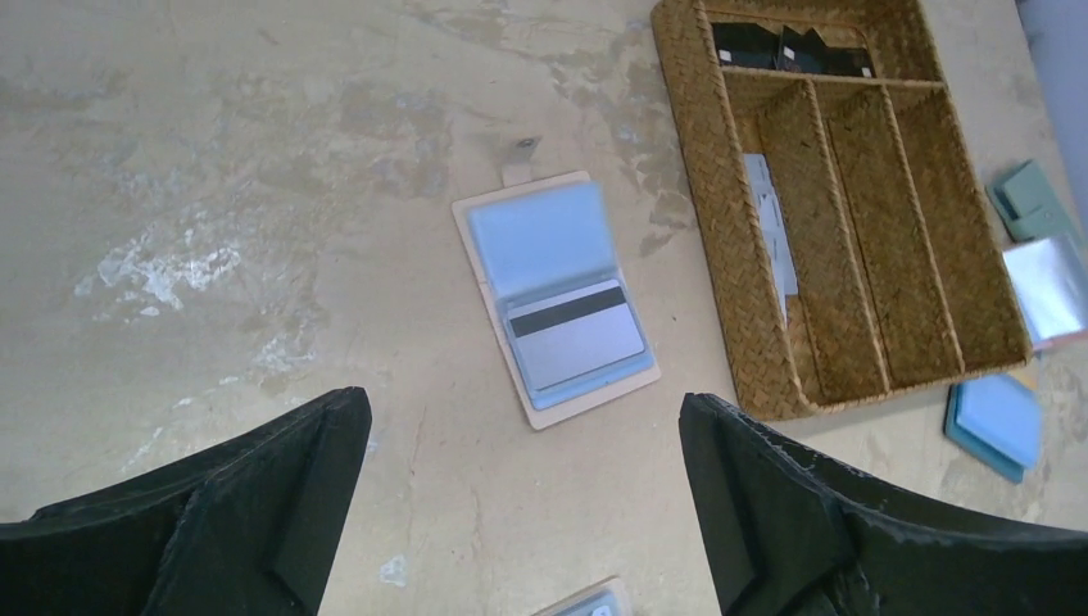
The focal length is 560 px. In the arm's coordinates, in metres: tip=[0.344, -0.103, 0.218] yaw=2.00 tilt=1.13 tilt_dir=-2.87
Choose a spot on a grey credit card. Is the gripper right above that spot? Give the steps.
Grey credit card: pixel (575, 336)
Spot straight below the gripper: (426, 433)
Gap right in the image ~ 0.092 m
Gap up in the image ~ 0.064 m
Image right, in the arm's axes = (cos(yaw), sin(yaw)) = (cos(2.00), sin(2.00)) = (-0.416, 0.909)
Image up, in the arm's axes = (-sin(yaw), cos(yaw)) = (-0.909, -0.416)
Move = gap right * image right + gap up * image up = 0.092 * (-0.416, 0.909) + 0.064 * (-0.909, -0.416) = (-0.096, 0.057) m
Target = tip + move = (0.344, -0.103) + (-0.096, 0.057) = (0.248, -0.046) m
Distance to move = sqrt((-0.096)**2 + 0.057**2) = 0.112 m
Lined up (within 0.02 m)? 0.112 >= 0.02, so no
